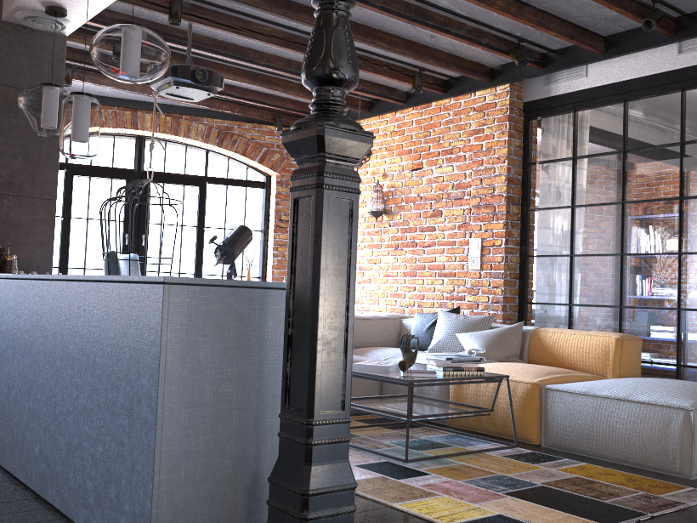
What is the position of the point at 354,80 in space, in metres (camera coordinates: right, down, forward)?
(0.02, -0.51, 2.11)

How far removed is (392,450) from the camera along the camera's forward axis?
156 inches

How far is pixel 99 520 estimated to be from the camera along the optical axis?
2.35 metres

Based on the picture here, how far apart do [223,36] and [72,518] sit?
407 cm

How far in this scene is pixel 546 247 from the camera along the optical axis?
595 centimetres

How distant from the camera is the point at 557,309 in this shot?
19.2 feet

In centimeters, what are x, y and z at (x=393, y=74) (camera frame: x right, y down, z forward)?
(37, -154, 618)

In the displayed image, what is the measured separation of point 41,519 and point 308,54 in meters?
1.80

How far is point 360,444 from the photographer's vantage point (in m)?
4.10

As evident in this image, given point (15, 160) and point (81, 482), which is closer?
point (81, 482)

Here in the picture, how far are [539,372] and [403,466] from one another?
1.35 m

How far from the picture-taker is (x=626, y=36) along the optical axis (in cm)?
524

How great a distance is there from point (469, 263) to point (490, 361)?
134 centimetres

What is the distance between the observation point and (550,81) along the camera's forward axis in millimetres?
5983

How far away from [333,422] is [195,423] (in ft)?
1.36

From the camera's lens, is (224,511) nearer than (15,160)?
Yes

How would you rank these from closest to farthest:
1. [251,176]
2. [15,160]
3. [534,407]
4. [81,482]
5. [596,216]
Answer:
1. [81,482]
2. [534,407]
3. [15,160]
4. [596,216]
5. [251,176]

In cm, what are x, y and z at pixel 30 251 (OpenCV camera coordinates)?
(-200, -6, 470)

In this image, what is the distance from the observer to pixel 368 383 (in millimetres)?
5240

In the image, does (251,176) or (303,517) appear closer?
(303,517)

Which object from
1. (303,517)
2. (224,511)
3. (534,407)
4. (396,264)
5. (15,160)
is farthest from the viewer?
(396,264)

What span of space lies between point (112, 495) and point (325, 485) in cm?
72

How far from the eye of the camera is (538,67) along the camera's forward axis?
5.75 metres
